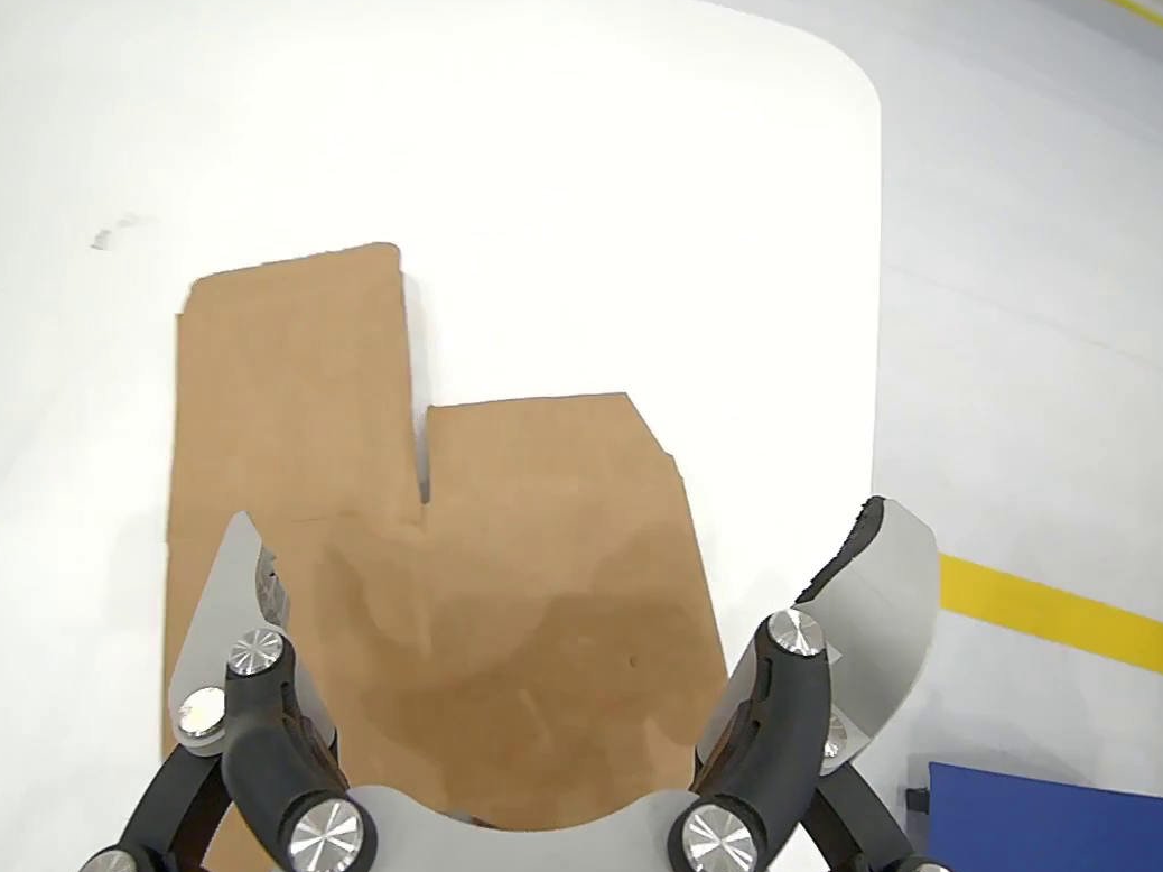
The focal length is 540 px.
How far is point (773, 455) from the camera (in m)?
0.191
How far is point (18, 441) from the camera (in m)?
0.176
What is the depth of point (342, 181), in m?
0.218
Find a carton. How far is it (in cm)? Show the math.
Pixel: (443, 529)
Edge pixels: (166, 522), (698, 548)
Span in the image = √((698 − 166)² + (548 − 522)²) = 533 px
Actual span ≈ 16.9 cm
Depth = focal length × actual span / span in the image = 540 × 16.9 / 533 = 17.1 cm
